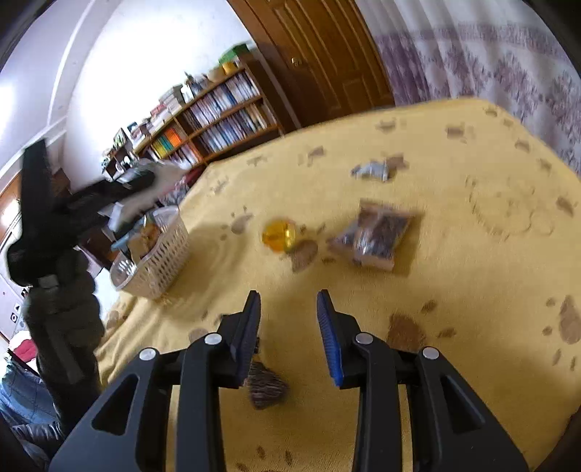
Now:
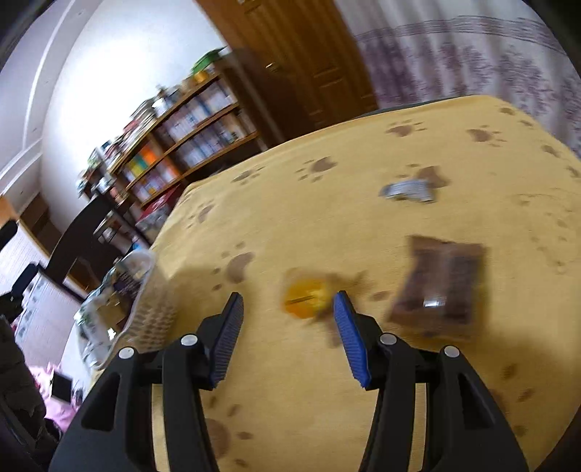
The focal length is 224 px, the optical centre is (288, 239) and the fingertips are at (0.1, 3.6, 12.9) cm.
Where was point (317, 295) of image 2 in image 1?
[286, 234]
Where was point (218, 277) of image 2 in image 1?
[225, 230]
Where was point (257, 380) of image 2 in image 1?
[240, 296]
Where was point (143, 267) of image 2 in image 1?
[167, 218]
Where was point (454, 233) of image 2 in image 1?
[400, 202]
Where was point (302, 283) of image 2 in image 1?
[276, 224]
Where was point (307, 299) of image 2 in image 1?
[278, 236]
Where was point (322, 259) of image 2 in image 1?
[299, 216]
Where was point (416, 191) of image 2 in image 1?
[379, 172]
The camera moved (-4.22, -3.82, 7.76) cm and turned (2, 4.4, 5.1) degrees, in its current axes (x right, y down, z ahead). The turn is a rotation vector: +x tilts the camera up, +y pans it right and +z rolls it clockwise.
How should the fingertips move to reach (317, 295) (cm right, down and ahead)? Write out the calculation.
Match in image 1: (286, 234)
Lens distortion: small
Without the rotation = (286, 234) rotated by (-2, -4.4, -5.1) degrees = (269, 243)
Parallax in y = 243 - 295 = -52 px
Pixels from centre = 243 - 239 = 4 px
Depth = (focal length · move down - pixels from centre · move ahead) / parallax = (224 · (-3.82) - 4 · 7.76) / (-52) = (-855.68 - 31.04) / (-52) = -886.72 / (-52) = 17.1 cm
Right of the camera ≈ 2.3 cm
Down from the camera ≈ 4.4 cm
Offset = (right, down, depth) - fingertips = (2.3, 4.4, 17.1) - (0.1, 3.6, 12.9) = (2.2, 0.8, 4.2) cm
If I closed now, would that point be between the fingertips? no
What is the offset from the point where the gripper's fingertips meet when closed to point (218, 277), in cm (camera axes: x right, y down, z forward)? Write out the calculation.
Match in image 1: (225, 230)
Lens distortion: small
Without the rotation = (225, 230) rotated by (-2, -4.4, -5.1) degrees = (206, 244)
Parallax in y = 244 - 277 = -33 px
Pixels from centre = 244 - 239 = 5 px
Depth = (focal length · move down - pixels from centre · move ahead) / parallax = (224 · (-3.82) - 5 · 7.76) / (-33) = (-855.68 - 38.8) / (-33) = -894.48 / (-33) = 27.1 cm
Right of the camera ≈ -8.9 cm
Down from the camera ≈ 4.8 cm
Offset = (right, down, depth) - fingertips = (-8.9, 4.8, 27.1) - (0.1, 3.6, 12.9) = (-9.0, 1.2, 14.2) cm
If I closed now, would that point be between the fingertips? no
